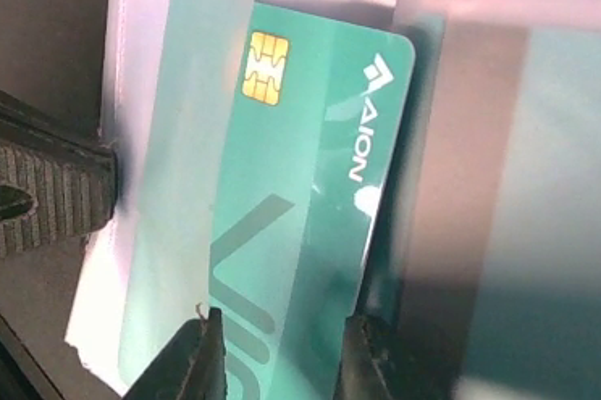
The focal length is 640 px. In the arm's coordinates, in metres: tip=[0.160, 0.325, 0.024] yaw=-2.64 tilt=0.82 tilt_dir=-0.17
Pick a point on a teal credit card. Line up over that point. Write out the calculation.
Teal credit card: pixel (306, 210)
Where the gripper would land: (308, 341)
Offset right in the picture ≈ 0.001 m
Offset up in the picture ≈ 0.020 m
Picture right, in the arm's axes = (cos(yaw), sin(yaw)) = (cos(-2.64), sin(-2.64)) = (-0.877, -0.481)
Picture up, in the arm's axes = (-sin(yaw), cos(yaw)) = (0.481, -0.877)
Move = offset right × picture right + offset up × picture up = 0.001 × (-0.877, -0.481) + 0.020 × (0.481, -0.877) = (0.009, -0.018) m
New position = tip + move = (0.160, 0.325) + (0.009, -0.018) = (0.169, 0.307) m
Length of the move = √(0.009² + (-0.018)²) = 0.02012 m
Lined up before the move (within 0.02 m)? 0.02012 ≥ 0.02, so no
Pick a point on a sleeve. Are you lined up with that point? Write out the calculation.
Sleeve: pixel (136, 81)
Where the gripper would land: (308, 341)
Offset right in the picture ≈ -0.044 m
Offset up in the picture ≈ 0.044 m
Picture right, in the arm's axes = (cos(yaw), sin(yaw)) = (cos(-2.64), sin(-2.64)) = (-0.877, -0.481)
Picture up, in the arm's axes = (-sin(yaw), cos(yaw)) = (0.481, -0.877)
Move = offset right × picture right + offset up × picture up = -0.044 × (-0.877, -0.481) + 0.044 × (0.481, -0.877) = (0.060, -0.017) m
New position = tip + move = (0.160, 0.325) + (0.060, -0.017) = (0.220, 0.308) m
Length of the move = √(0.060² + (-0.017)²) = 0.062 m
Lined up (within 0.02 m)? 0.062 ≥ 0.02, so no
